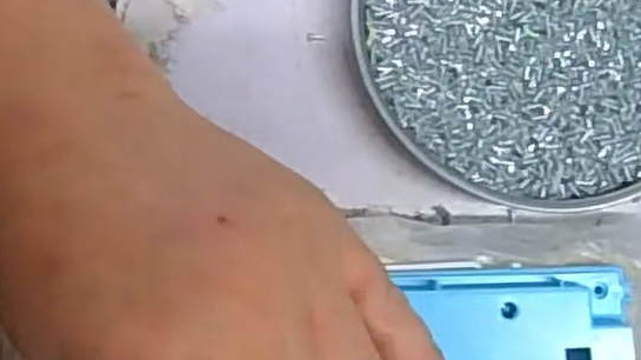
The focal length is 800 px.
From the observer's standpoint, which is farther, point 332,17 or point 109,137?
point 332,17

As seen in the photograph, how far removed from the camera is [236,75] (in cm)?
30.1

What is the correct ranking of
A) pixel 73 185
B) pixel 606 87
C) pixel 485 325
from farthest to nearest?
pixel 606 87 > pixel 485 325 > pixel 73 185

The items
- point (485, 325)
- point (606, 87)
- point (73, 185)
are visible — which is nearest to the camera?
point (73, 185)

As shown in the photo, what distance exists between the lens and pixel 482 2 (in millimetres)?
286

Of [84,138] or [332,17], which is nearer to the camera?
[84,138]

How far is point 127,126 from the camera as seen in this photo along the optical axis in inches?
8.16

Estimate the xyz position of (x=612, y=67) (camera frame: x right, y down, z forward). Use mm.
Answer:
(105, -40, 276)

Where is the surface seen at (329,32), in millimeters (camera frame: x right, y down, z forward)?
(4, -55, 296)

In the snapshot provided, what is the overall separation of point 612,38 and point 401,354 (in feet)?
0.47

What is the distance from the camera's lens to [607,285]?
0.23m

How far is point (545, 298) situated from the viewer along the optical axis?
223mm

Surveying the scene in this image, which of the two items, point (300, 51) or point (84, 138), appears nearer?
point (84, 138)

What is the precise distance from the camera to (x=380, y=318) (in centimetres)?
21.0

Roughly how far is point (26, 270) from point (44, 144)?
0.097 feet

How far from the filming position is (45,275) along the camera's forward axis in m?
0.19

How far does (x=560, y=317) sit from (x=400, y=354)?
0.05 m

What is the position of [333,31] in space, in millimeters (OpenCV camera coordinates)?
(5, -55, 296)

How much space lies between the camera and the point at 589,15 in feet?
0.92

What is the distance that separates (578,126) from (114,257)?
0.549 ft

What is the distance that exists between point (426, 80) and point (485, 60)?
0.076ft

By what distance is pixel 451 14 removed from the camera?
0.28 m

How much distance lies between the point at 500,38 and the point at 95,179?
0.511 feet
